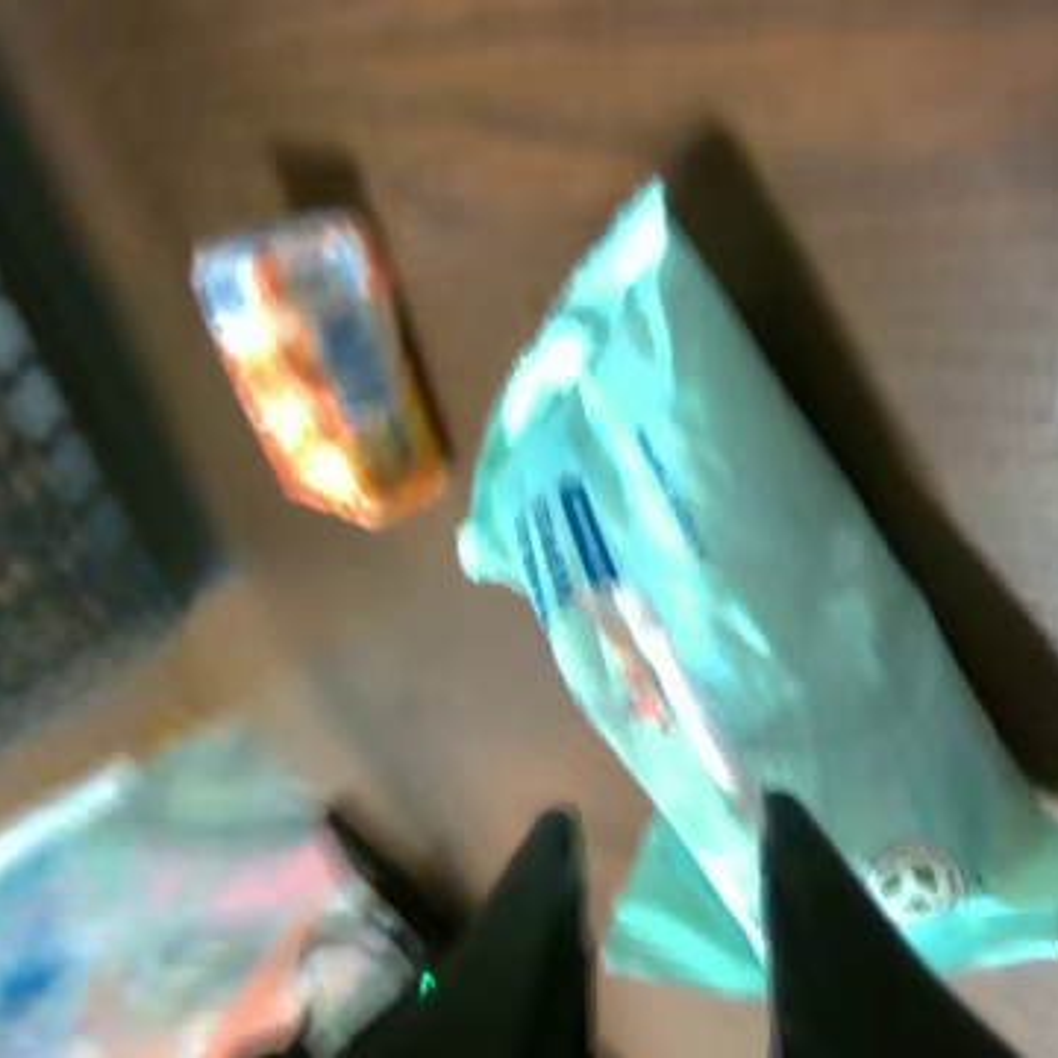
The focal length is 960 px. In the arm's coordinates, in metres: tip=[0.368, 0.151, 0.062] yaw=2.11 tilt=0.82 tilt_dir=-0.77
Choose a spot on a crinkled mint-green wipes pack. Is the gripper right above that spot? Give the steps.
Crinkled mint-green wipes pack: at (668, 524)
Going straight down, the gripper lands at: (1007, 567)
Error right in the picture ≈ -0.036 m
Error up in the picture ≈ 0.005 m
Picture right, in the arm's axes = (cos(yaw), sin(yaw)) = (cos(2.11), sin(2.11)) = (-0.513, 0.858)
Picture up, in the arm's axes = (-sin(yaw), cos(yaw)) = (-0.858, -0.513)
Move = error right · picture right + error up · picture up = -0.036 · (-0.513, 0.858) + 0.005 · (-0.858, -0.513) = (0.014, -0.033) m
Goal = tip + move = (0.368, 0.151) + (0.014, -0.033) = (0.382, 0.118) m
Length of the move = √(0.014² + (-0.033)²) = 0.036 m
Lined up (within 0.02 m)? 0.036 ≥ 0.02, so no
